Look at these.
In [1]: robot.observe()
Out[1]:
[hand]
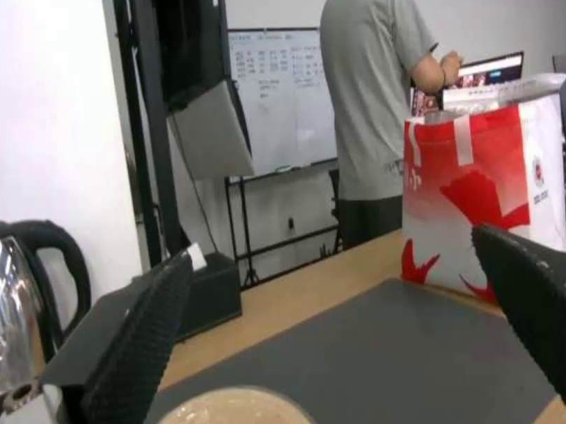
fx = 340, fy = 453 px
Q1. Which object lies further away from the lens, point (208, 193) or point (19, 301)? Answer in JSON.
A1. {"value": "point (208, 193)"}

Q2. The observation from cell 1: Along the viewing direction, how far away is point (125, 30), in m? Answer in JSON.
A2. {"value_m": 1.29}

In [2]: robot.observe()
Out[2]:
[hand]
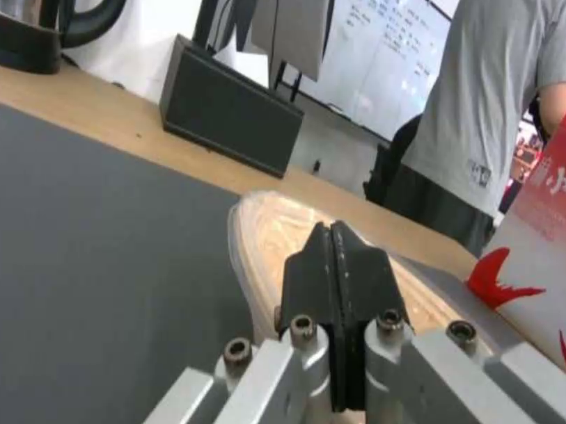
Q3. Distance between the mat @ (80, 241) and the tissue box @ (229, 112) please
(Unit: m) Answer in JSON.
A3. {"value_m": 0.32}

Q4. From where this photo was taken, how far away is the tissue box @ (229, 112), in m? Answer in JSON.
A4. {"value_m": 0.52}

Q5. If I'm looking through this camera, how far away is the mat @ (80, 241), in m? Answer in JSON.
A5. {"value_m": 0.23}

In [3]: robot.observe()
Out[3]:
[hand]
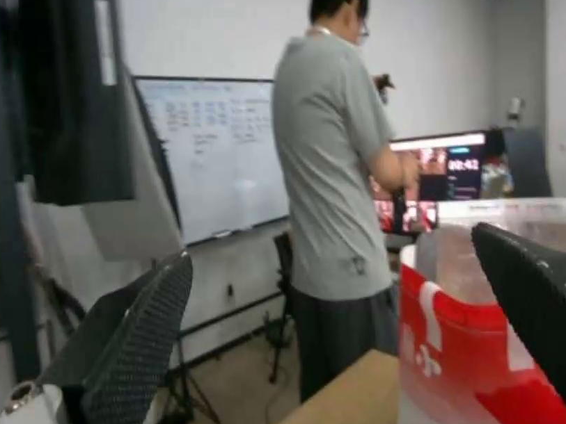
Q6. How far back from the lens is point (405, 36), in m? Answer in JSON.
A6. {"value_m": 3.82}

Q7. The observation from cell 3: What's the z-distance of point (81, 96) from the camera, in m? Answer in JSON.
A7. {"value_m": 0.45}

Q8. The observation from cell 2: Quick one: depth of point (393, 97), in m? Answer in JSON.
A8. {"value_m": 2.80}

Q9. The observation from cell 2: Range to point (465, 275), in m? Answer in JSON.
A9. {"value_m": 0.69}

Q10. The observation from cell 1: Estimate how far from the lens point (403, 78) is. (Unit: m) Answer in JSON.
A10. {"value_m": 1.27}

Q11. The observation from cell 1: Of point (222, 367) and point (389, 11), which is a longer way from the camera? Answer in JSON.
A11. {"value": "point (389, 11)"}

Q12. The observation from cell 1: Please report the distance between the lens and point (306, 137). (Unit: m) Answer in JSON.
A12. {"value_m": 3.02}

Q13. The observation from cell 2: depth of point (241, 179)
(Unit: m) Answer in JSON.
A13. {"value_m": 0.49}

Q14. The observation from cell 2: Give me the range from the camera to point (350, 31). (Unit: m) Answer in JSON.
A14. {"value_m": 2.54}

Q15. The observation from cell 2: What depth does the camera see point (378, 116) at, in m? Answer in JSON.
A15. {"value_m": 2.82}

